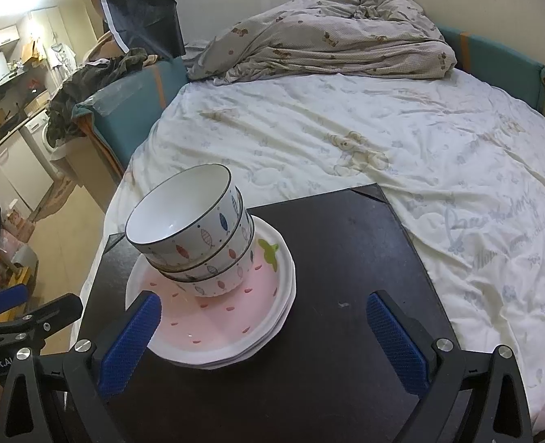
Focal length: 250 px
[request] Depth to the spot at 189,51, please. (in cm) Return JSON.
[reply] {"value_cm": 111.3}
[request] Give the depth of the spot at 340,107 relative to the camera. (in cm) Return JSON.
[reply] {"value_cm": 56.3}
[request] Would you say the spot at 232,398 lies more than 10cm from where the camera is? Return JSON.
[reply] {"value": true}
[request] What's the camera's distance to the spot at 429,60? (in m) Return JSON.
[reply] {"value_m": 0.637}
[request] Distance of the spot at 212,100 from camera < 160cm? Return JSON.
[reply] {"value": true}
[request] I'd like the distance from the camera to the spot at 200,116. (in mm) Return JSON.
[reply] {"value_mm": 692}
